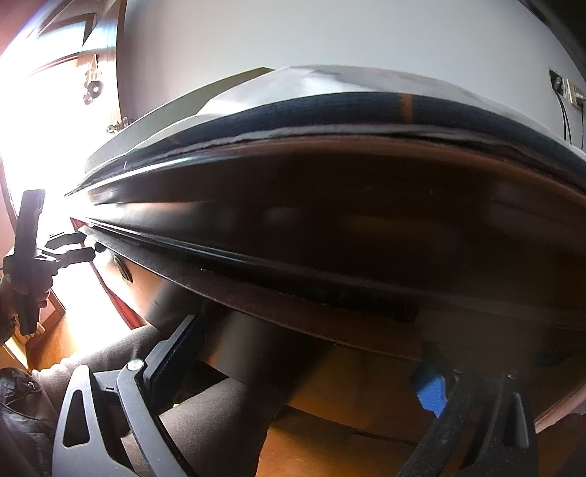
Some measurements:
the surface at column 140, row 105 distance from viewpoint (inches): 33
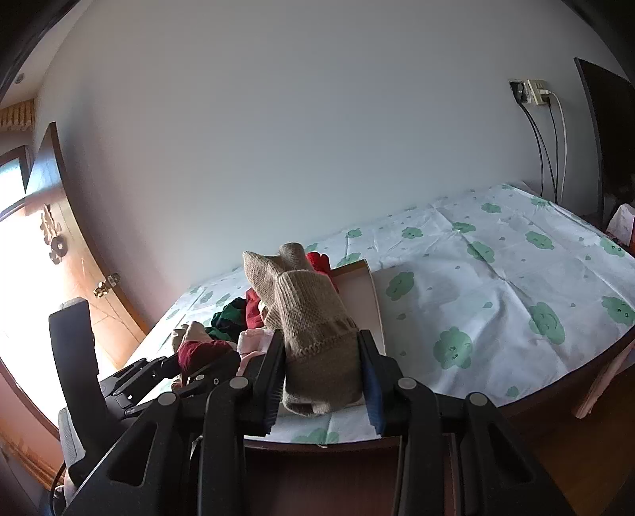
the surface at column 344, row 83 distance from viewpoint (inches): 18
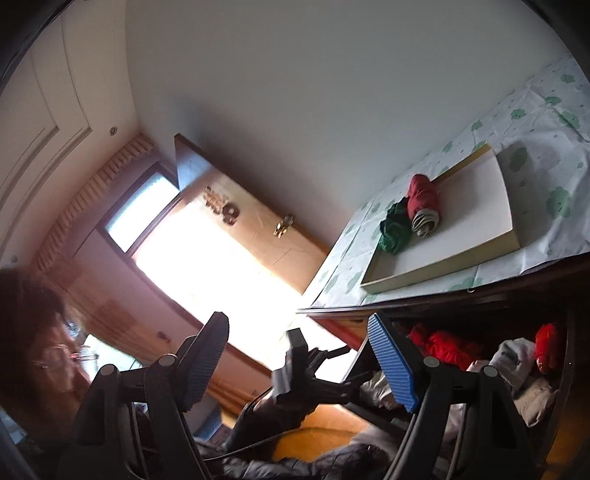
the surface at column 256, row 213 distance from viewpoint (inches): 57
